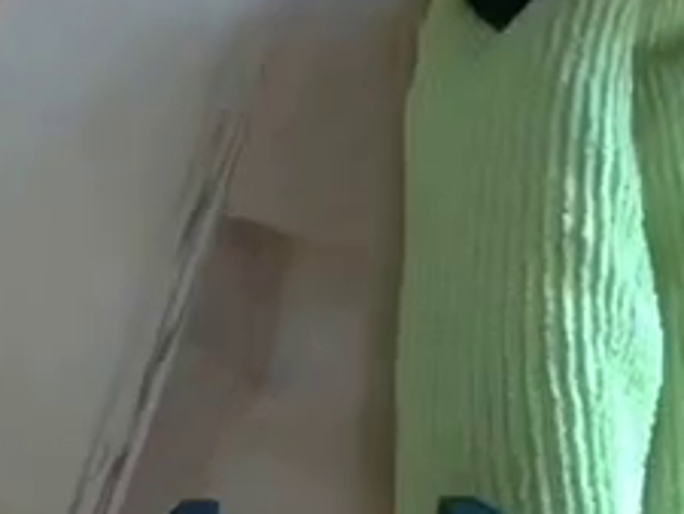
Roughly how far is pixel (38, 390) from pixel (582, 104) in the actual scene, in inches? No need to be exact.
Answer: Approx. 3 inches
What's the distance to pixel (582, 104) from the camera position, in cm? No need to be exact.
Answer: Approx. 14 centimetres
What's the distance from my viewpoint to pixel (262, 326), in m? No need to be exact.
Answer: Approx. 0.14 metres
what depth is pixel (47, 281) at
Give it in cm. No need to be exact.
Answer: Approx. 14 centimetres
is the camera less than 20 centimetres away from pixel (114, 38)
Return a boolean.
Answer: True
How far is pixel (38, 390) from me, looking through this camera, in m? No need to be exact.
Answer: Approx. 0.13 metres
